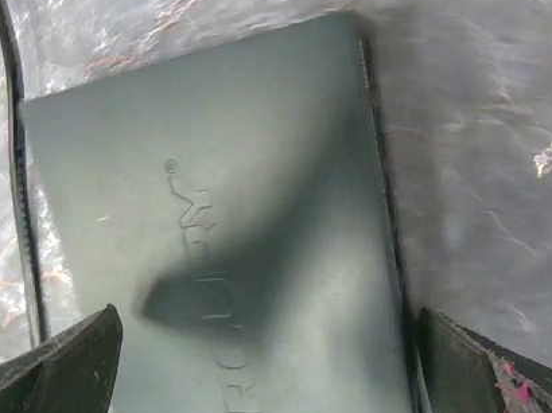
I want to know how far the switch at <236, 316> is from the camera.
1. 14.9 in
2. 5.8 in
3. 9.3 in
2. 5.8 in
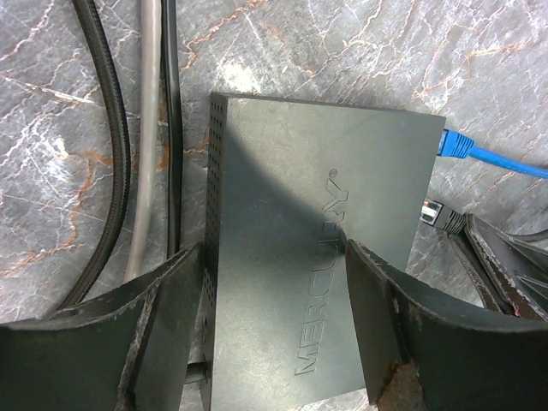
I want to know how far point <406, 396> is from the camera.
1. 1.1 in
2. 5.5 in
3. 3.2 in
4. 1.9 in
3. 3.2 in
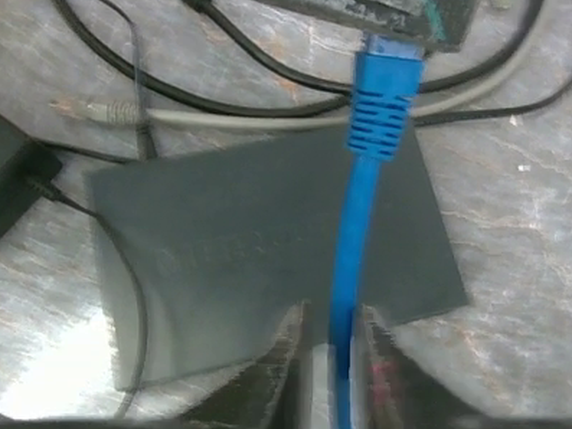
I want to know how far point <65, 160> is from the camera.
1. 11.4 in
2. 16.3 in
1. 11.4 in
